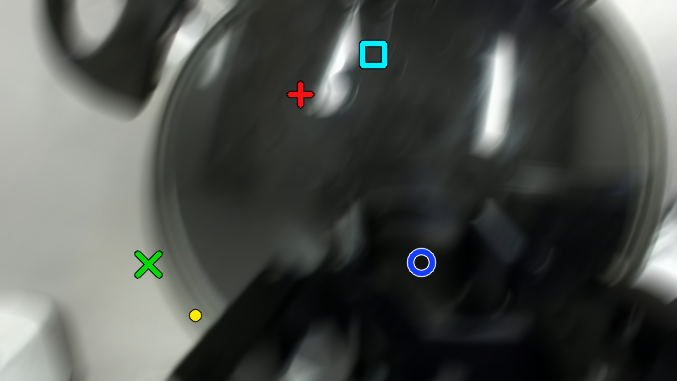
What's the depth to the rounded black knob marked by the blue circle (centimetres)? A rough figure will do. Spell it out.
Fifteen centimetres

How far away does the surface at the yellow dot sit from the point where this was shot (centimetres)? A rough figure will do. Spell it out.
Twenty-one centimetres

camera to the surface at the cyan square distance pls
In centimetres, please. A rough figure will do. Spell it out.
Eighteen centimetres

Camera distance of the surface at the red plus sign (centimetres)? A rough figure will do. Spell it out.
Nineteen centimetres

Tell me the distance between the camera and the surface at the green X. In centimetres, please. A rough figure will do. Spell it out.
Thirty-five centimetres

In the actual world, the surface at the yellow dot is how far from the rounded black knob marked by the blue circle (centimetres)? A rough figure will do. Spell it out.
Thirteen centimetres

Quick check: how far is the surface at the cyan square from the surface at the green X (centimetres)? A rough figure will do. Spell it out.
Twenty-seven centimetres

